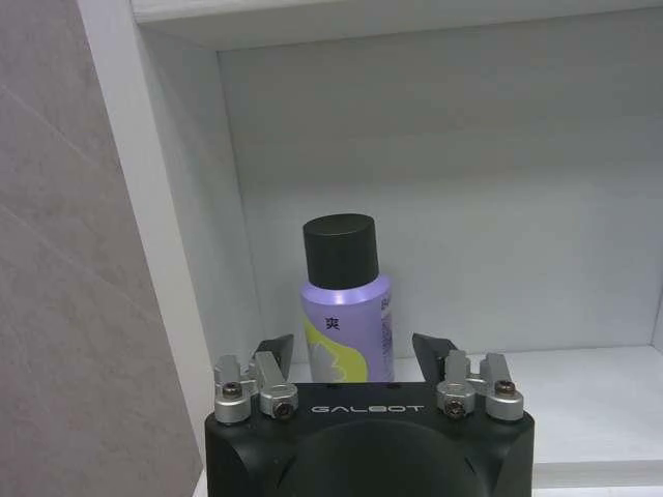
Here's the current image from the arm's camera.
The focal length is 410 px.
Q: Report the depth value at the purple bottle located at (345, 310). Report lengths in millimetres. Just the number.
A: 184
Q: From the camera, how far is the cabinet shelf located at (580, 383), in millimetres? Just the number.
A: 240
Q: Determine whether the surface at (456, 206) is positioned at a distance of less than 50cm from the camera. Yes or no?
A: yes
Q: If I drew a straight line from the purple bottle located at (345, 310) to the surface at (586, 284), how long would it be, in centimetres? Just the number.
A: 17.9
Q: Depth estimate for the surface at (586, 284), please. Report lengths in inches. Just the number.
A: 10.4
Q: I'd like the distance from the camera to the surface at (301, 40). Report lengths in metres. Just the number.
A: 0.214
